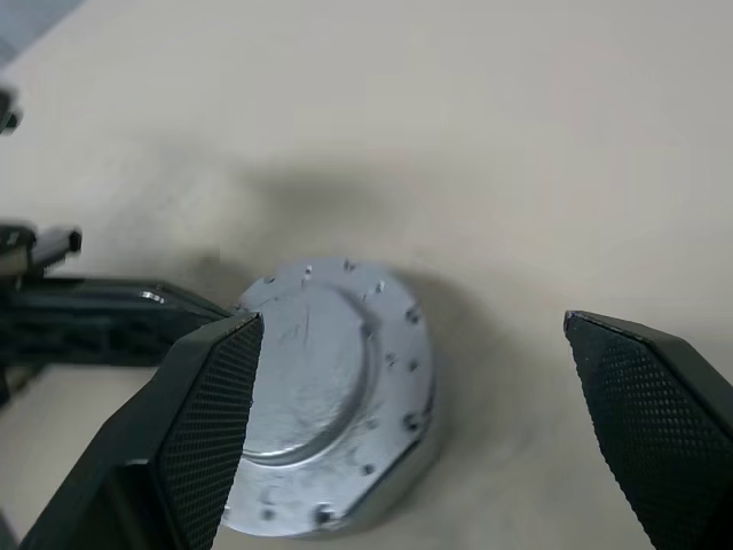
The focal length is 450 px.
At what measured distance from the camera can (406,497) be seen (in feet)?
0.473

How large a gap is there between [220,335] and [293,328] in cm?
6.4

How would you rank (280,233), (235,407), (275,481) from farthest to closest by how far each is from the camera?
(280,233), (275,481), (235,407)

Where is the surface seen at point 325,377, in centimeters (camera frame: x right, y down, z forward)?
(-1.0, 3.0, 13.2)

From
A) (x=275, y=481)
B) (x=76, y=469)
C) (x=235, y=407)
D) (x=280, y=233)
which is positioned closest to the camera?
(x=76, y=469)

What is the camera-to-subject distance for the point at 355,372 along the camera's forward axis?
13.0 centimetres

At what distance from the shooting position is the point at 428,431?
0.129 metres

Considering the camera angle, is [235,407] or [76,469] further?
[235,407]

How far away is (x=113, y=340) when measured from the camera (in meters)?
0.149

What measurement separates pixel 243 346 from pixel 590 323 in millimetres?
69

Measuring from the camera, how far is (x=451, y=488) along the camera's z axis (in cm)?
14.1

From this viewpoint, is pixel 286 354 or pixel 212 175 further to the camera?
pixel 212 175

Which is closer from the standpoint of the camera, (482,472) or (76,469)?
(76,469)

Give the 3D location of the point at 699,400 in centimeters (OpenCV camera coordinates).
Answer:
(4.7, 1.8, 6.3)

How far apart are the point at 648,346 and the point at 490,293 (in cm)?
9.6

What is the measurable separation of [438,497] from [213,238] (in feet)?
0.568

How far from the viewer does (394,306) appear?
14.5 centimetres

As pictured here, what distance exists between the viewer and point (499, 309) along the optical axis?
165 millimetres

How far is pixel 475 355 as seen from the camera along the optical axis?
0.160 m

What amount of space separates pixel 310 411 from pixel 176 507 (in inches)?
2.73

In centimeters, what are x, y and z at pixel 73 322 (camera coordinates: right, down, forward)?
(-9.1, 1.5, 14.4)

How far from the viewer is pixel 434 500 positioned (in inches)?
5.56

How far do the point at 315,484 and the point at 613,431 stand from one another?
0.078m
